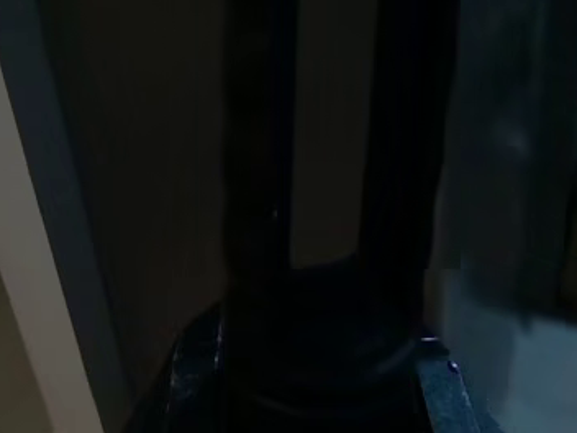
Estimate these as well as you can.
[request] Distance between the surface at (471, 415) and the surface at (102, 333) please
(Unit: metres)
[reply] roughly 0.979 m
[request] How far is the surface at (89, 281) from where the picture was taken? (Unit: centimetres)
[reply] I'd estimate 94.9 cm.
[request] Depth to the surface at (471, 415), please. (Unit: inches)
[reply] About 2.8 in.
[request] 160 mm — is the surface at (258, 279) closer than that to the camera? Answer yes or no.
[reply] yes
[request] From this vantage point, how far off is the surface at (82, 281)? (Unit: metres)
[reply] 0.943 m or so.
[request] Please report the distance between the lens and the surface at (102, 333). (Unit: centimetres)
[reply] The depth is 98.8 cm.
